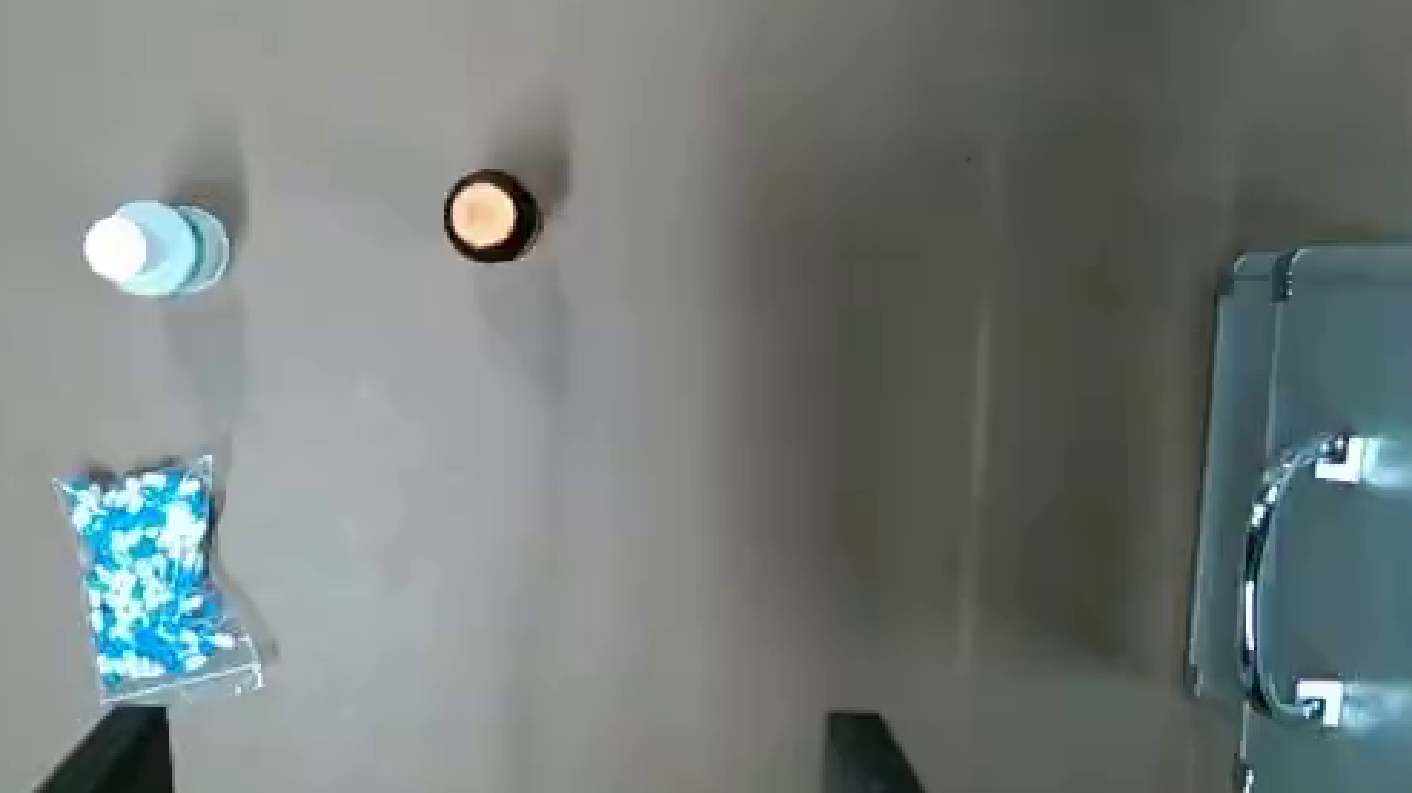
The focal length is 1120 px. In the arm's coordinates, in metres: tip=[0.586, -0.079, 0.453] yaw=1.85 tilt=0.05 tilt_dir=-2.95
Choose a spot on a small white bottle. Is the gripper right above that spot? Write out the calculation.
Small white bottle: at (153, 250)
Where the gripper would land: (558, 400)
Offset right in the picture ≈ -0.189 m
Offset up in the picture ≈ 0.080 m
Picture right, in the arm's axes = (cos(yaw), sin(yaw)) = (cos(1.85), sin(1.85)) = (-0.276, 0.961)
Picture up, in the arm's axes = (-sin(yaw), cos(yaw)) = (-0.961, -0.276)
Move = offset right × picture right + offset up × picture up = -0.189 × (-0.276, 0.961) + 0.080 × (-0.961, -0.276) = (-0.025, -0.204) m
Target = tip + move = (0.586, -0.079) + (-0.025, -0.204) = (0.561, -0.283) m
Distance to move = √((-0.025)² + (-0.204)²) = 0.206 m
Lined up (within 0.02 m)? 0.206 ≥ 0.02, so no
